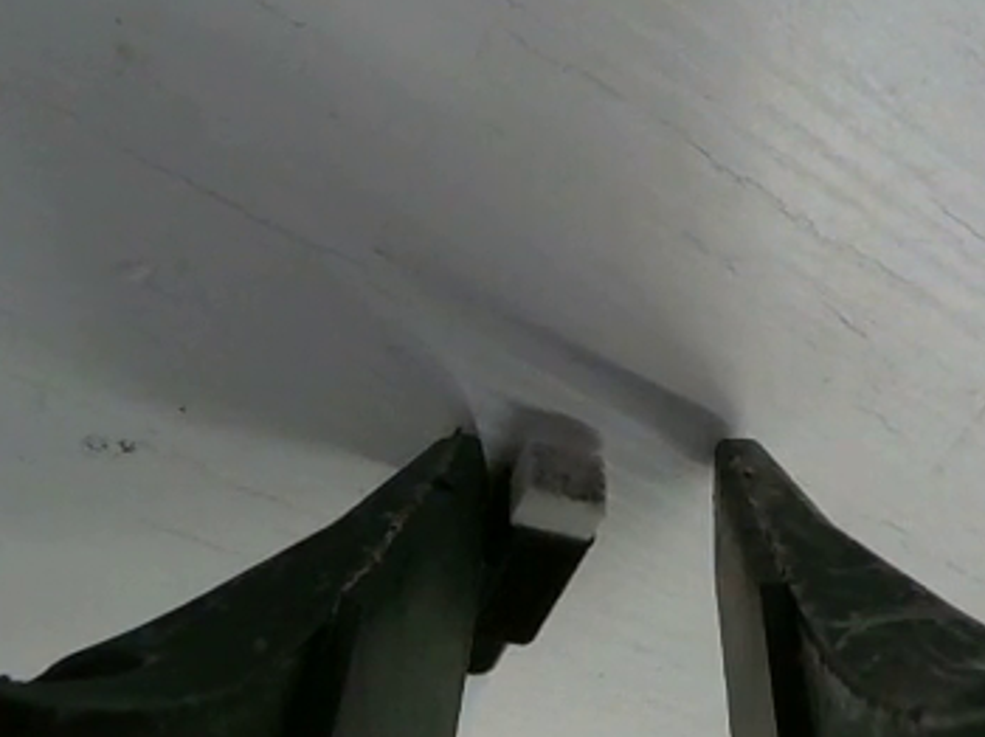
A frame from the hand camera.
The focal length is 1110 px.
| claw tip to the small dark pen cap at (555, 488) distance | 0.9 centimeters. |
